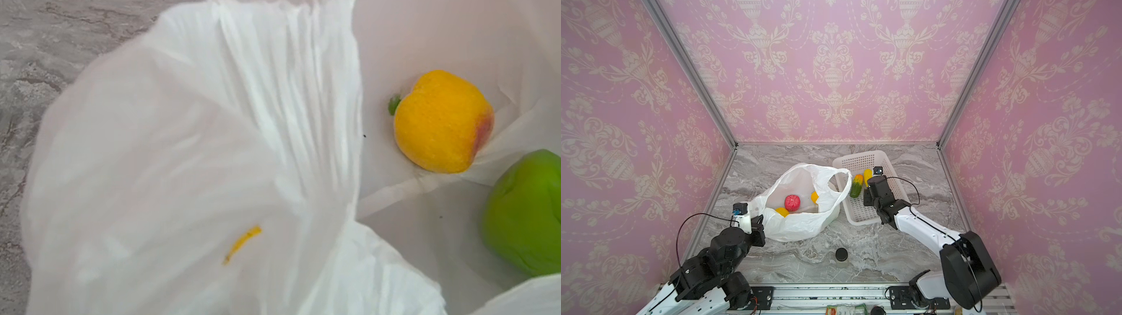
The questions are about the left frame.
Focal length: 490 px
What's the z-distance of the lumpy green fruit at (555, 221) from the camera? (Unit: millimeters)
Maybe 277mm.
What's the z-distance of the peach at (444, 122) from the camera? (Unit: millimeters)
Maybe 333mm.
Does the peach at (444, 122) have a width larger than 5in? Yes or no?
No.
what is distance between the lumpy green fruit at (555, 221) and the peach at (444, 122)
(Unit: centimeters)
It's about 8.6cm.
